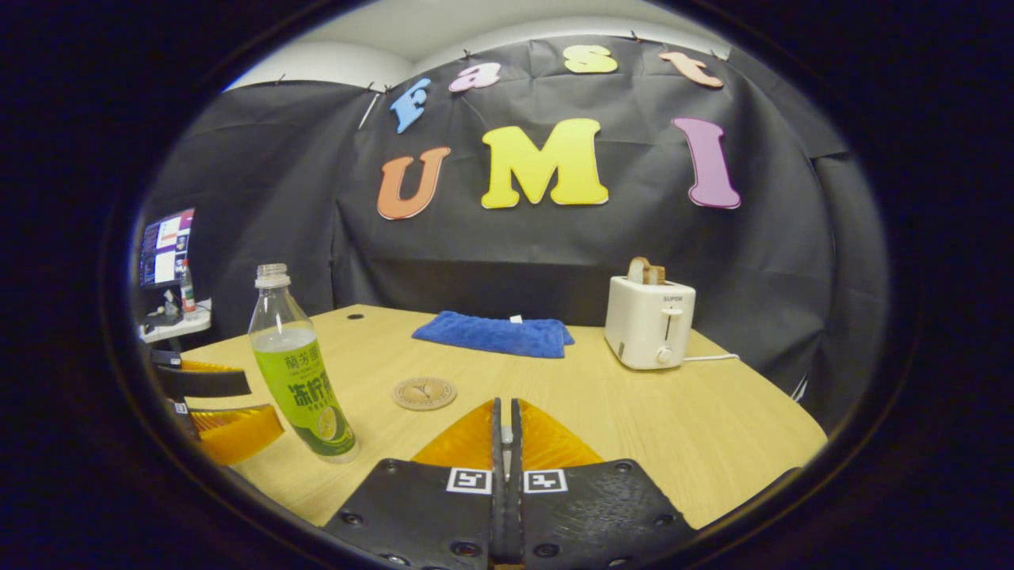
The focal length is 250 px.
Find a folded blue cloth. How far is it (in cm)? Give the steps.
Position in the image: (491, 332)
Edges: (421, 326), (574, 341)
Size in pixels = sqrt((574 - 421)^2 + (341 - 326)^2) = 154 px
True size ≈ 35.6 cm
Depth = focal length * true size / size in pixels = 250 * 35.6 / 154 = 57.8 cm
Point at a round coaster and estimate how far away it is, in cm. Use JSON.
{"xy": [425, 392], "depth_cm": 30.3}
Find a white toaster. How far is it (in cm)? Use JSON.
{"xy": [649, 321], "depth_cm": 35.3}
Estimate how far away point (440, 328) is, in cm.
56.4
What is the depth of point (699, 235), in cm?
46.3
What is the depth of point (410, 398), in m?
0.284
